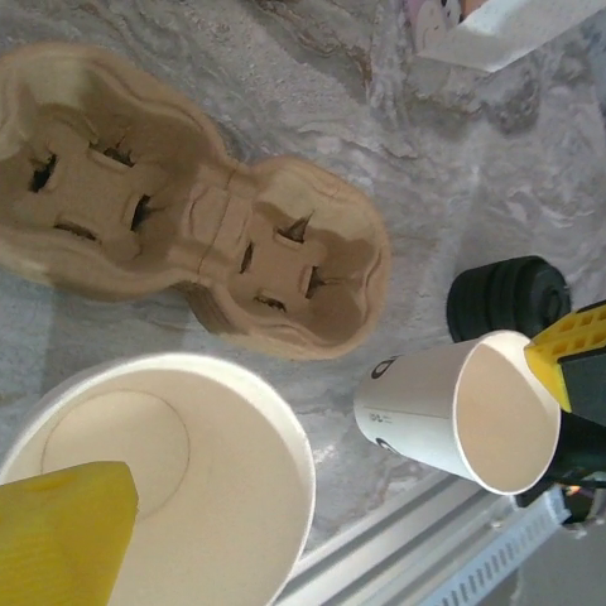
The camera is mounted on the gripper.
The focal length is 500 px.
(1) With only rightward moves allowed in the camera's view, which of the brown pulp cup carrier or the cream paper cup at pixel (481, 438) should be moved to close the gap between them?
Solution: the brown pulp cup carrier
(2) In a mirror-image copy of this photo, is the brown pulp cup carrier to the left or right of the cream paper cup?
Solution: right
